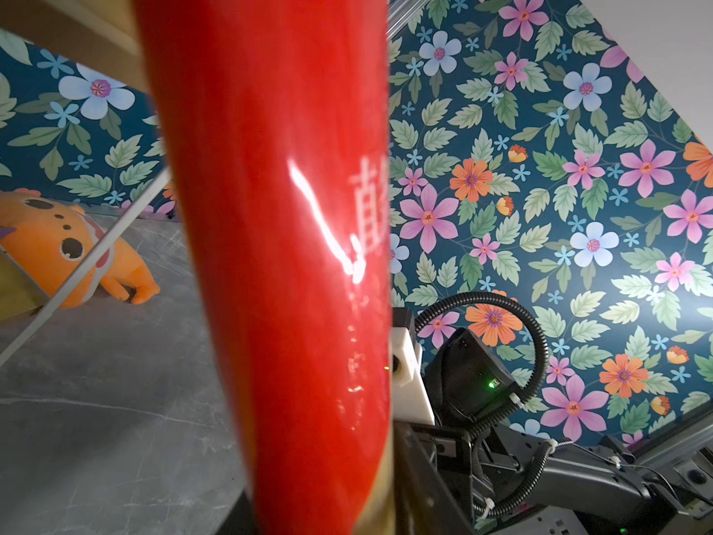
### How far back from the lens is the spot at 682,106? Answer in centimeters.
60.2

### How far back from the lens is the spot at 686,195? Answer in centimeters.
61.0

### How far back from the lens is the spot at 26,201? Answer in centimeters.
29.6

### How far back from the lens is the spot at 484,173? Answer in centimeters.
66.7

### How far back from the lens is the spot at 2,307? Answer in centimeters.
17.0

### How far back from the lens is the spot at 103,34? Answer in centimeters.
8.7

